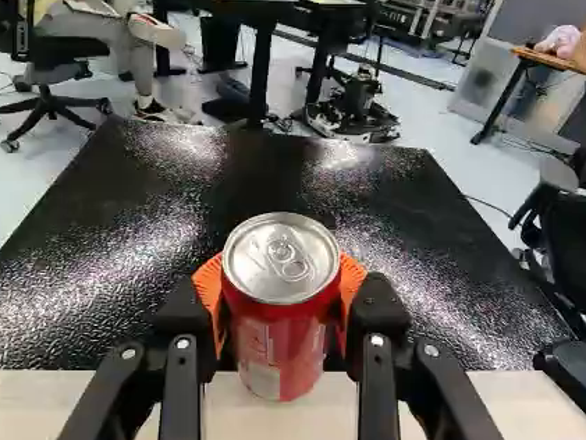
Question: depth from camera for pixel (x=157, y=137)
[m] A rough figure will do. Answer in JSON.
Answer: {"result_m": 0.40}

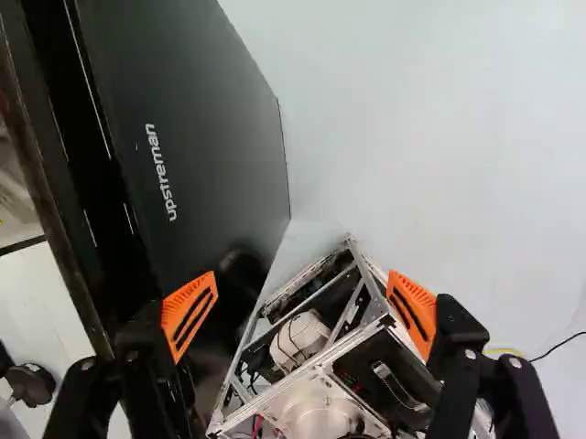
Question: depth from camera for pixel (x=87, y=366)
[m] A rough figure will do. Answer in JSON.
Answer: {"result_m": 0.10}

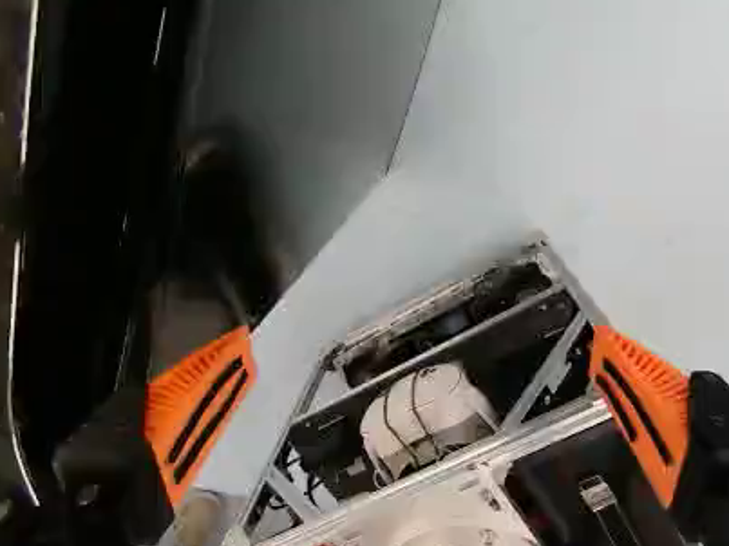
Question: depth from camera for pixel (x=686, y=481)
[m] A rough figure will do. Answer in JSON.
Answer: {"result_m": 0.11}

